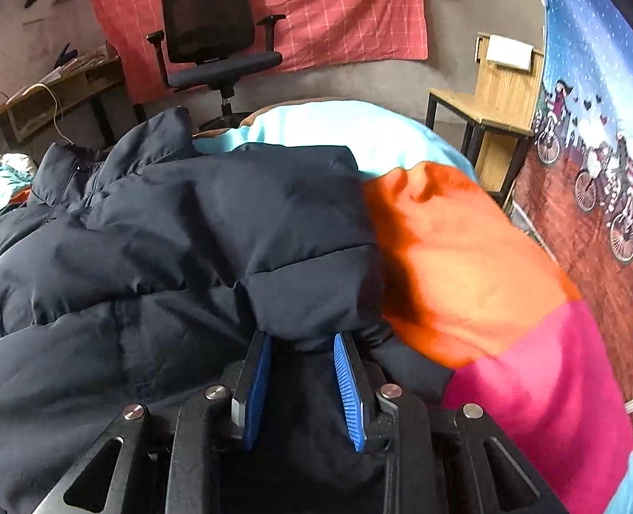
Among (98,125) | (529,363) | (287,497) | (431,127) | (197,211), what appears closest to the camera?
(287,497)

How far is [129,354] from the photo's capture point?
0.329 ft

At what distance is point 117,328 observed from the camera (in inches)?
4.19

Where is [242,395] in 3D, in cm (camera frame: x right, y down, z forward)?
(-2.2, 4.2, 7.4)

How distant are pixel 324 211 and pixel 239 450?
11.7 centimetres

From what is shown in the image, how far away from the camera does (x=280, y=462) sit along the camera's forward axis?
76mm

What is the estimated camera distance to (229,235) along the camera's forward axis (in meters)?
0.150

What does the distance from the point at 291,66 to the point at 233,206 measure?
1.545 metres

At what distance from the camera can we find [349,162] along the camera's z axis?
20.3cm

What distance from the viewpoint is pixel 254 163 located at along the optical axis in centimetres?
17.8

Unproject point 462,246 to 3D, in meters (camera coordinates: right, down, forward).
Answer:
(0.096, -0.008, 0.163)

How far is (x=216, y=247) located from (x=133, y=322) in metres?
0.061

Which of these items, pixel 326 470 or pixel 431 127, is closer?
pixel 326 470

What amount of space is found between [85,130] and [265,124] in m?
1.683

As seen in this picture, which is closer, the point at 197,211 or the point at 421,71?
the point at 197,211

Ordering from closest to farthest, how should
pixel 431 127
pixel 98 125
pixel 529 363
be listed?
pixel 529 363
pixel 431 127
pixel 98 125

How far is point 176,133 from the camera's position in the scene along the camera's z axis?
246mm

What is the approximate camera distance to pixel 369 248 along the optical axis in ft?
0.436

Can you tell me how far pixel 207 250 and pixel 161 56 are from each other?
4.260 ft

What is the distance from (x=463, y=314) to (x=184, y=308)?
142mm

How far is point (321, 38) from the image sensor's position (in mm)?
1183

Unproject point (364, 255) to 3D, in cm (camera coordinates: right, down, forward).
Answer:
(2.3, -0.1, 13.0)
